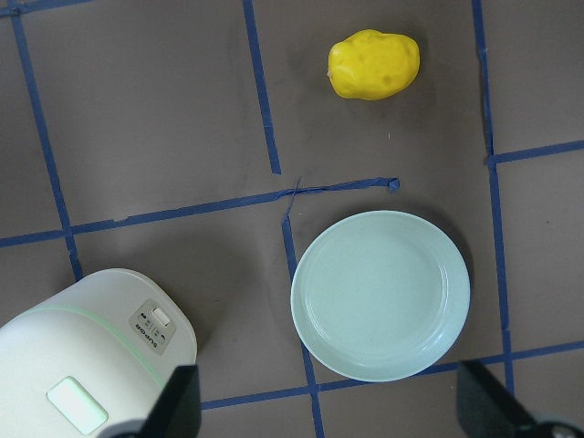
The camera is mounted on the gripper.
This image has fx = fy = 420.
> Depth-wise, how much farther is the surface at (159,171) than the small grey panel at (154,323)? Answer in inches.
around 2.5 inches
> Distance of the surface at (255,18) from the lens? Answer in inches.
around 17.3 inches
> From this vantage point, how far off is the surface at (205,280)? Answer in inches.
around 19.2 inches
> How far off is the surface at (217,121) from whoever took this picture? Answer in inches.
around 18.0 inches
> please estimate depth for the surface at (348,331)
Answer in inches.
around 19.5 inches
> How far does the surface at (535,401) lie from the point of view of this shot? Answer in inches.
around 20.5 inches
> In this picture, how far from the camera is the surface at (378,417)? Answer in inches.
around 20.5 inches
